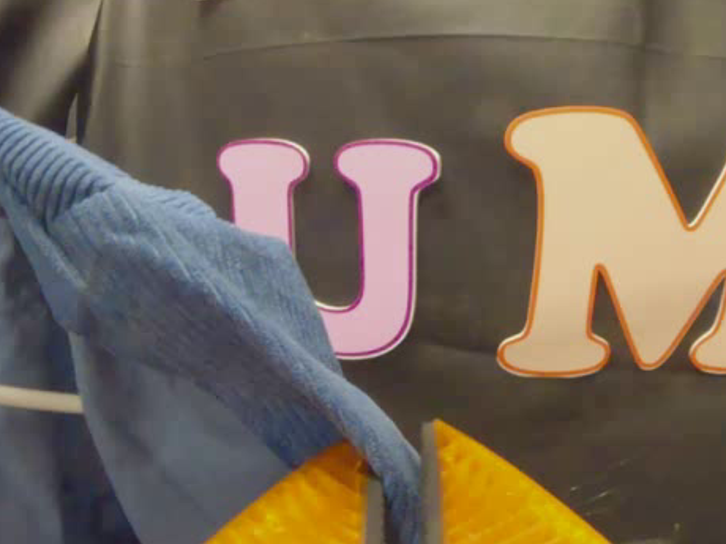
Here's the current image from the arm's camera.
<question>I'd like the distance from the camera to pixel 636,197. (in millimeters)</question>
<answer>399 mm</answer>
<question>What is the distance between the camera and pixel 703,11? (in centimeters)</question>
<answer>36.5 cm</answer>
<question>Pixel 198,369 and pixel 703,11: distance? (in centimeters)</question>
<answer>56.8 cm</answer>
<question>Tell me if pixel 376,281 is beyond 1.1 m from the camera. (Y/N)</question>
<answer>N</answer>
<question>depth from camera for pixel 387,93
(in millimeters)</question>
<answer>505 mm</answer>
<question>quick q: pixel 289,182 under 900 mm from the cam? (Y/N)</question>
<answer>Y</answer>
